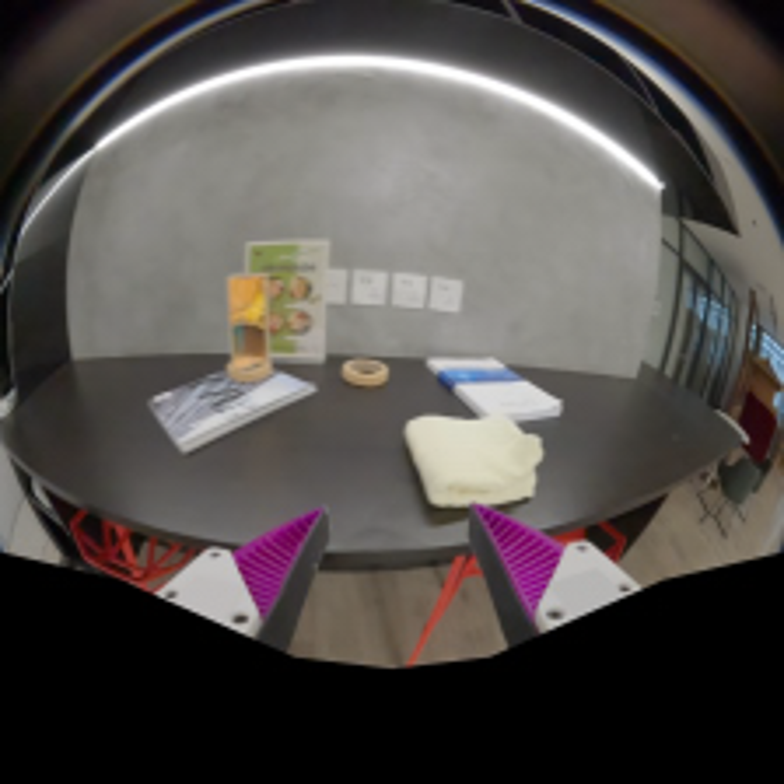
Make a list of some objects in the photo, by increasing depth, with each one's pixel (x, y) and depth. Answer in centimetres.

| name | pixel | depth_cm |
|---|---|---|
| pale yellow cloth | [463, 463] | 39.2 |
| white blue book | [197, 414] | 47.3 |
| orange phone stand | [246, 295] | 55.4 |
| green white poster | [299, 271] | 67.7 |
| white blue book | [484, 386] | 68.2 |
| wooden ring | [362, 372] | 73.0 |

